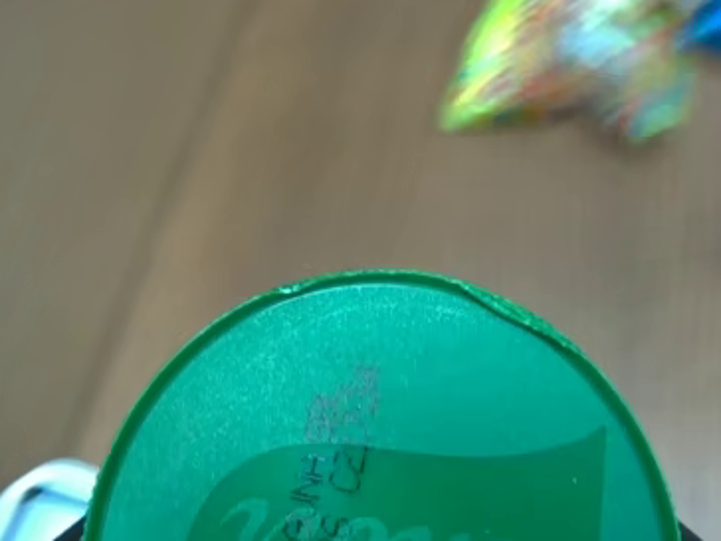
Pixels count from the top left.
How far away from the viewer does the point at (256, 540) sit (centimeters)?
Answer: 7.0 cm
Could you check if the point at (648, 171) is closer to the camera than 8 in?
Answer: no
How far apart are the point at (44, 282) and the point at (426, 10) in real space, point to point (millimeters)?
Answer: 390 mm
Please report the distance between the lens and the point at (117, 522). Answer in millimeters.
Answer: 72 mm
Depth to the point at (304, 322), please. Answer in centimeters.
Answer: 7.6 cm
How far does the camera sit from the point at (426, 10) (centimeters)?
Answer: 58.1 cm
